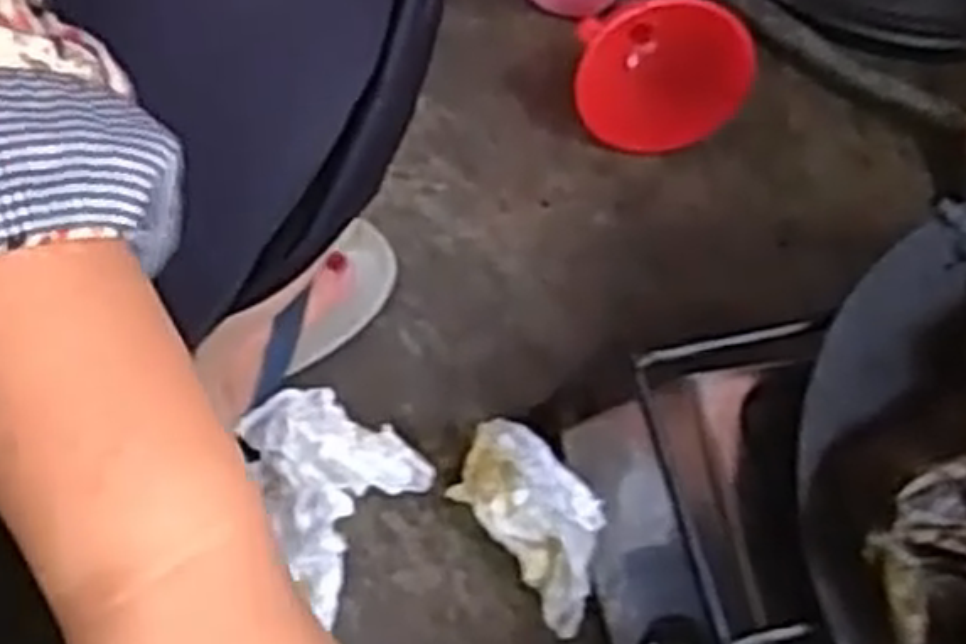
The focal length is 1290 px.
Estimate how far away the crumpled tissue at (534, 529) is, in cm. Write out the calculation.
Opposite edges: (471, 437), (591, 590)
Physical size ≈ 10.7 cm
Apparent size = √((591 − 471)² + (590 − 437)²) = 194 px
Distance = focal length × physical size ÷ apparent size = 1290 × 10.7 ÷ 194 = 71.1 cm
